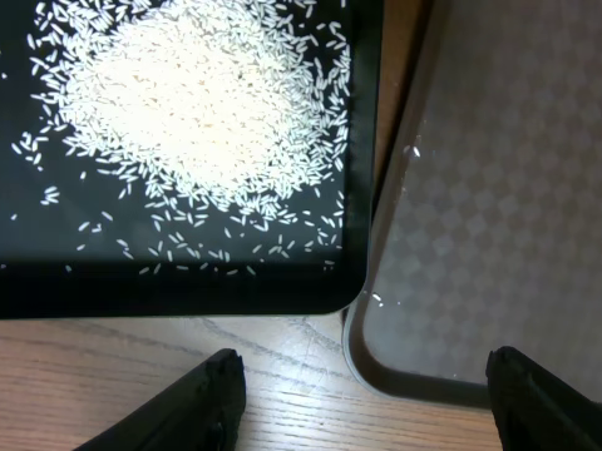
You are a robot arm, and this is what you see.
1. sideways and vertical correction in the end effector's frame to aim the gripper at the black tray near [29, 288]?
Shift 0.184 meters left and 0.057 meters down.
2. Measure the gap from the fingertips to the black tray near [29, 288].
0.224 meters away.
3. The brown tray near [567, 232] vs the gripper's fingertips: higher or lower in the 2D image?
In the 2D image, the brown tray near [567, 232] appears higher than the gripper's fingertips.
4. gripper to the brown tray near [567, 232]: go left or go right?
Right, judging by the image.
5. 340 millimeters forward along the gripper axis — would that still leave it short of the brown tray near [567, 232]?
No.
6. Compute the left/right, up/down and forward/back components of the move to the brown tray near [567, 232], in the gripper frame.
Move 0.140 meters right, 0.053 meters down and 0.177 meters forward.
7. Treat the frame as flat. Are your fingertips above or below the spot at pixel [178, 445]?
The fingertips appear above the spot at pixel [178, 445] in the frame.
